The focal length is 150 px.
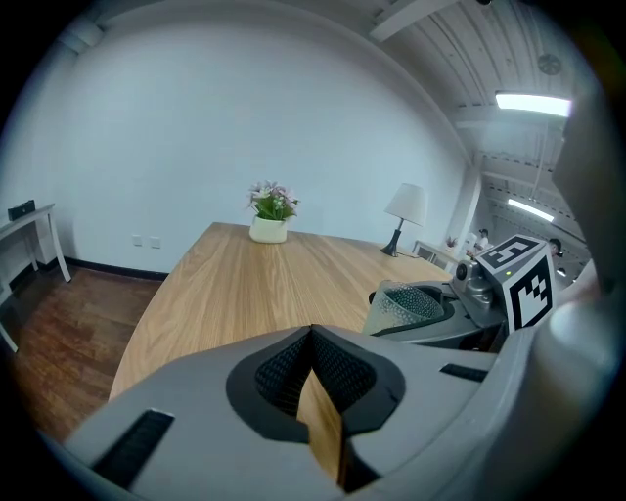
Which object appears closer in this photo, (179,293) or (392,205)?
(179,293)

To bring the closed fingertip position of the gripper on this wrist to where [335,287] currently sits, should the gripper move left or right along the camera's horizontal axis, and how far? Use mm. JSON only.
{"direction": "right", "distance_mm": 50}

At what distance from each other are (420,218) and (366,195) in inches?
34.61

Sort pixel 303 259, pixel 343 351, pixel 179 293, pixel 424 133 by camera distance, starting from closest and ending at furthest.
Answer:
pixel 343 351 < pixel 179 293 < pixel 303 259 < pixel 424 133

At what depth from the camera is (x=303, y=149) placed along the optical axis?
1.022m

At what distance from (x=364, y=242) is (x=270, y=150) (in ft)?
3.049

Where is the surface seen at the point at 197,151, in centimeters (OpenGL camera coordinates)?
(-81.1, 69.2, -78.7)

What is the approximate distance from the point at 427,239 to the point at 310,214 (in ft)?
6.983

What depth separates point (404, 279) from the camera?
0.461 meters

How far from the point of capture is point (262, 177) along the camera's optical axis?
3.353ft

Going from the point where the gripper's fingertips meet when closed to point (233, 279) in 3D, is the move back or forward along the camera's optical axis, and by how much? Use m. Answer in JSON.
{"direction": "forward", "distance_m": 0.154}

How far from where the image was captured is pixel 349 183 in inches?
49.59

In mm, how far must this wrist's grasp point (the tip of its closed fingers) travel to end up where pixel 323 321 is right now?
132

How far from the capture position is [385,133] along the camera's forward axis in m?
1.136

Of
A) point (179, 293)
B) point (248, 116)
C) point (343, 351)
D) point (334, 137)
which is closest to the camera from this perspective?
point (343, 351)

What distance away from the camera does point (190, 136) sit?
2.378ft

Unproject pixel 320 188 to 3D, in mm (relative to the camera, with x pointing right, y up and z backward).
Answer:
(83, 504, -1200)

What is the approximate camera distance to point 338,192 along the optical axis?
1.266 metres

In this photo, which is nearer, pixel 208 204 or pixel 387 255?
pixel 387 255

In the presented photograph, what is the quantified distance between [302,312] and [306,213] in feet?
3.614

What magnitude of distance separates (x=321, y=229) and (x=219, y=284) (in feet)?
3.870

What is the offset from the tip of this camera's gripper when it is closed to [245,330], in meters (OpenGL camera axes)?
(-0.096, -0.060, -0.067)

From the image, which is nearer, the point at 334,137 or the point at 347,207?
the point at 334,137

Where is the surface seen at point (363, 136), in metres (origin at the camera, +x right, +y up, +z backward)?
(0.475, 1.000, -1.099)

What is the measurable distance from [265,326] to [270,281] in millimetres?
110

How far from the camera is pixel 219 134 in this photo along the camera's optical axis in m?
0.798

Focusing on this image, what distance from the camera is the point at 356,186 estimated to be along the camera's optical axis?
1.293 m
